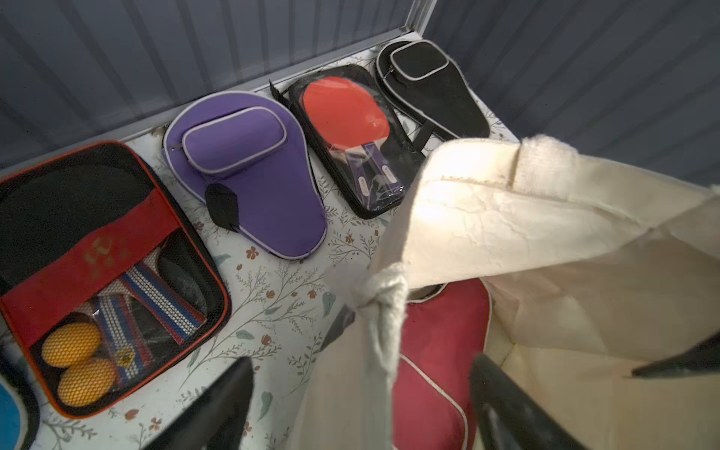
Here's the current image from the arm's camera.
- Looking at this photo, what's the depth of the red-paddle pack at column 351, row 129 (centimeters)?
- Maybe 43.3 centimeters.
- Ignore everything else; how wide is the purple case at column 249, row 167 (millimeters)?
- Roughly 182 millimeters.
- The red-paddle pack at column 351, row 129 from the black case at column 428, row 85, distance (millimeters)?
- Somewhere around 211 millimeters.
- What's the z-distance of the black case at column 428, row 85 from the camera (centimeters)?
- About 51.8 centimeters.
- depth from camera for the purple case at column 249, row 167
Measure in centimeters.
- Around 37.7 centimeters.
